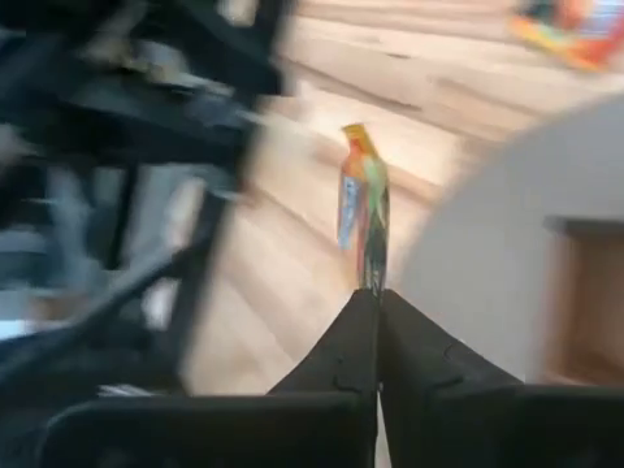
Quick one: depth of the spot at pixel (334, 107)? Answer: 440 mm
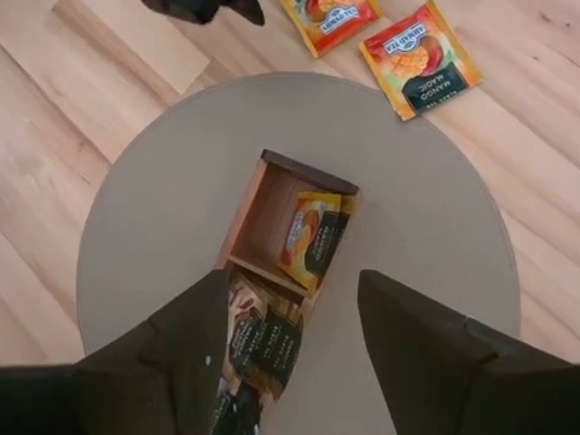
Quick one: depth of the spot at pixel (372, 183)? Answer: 321 mm
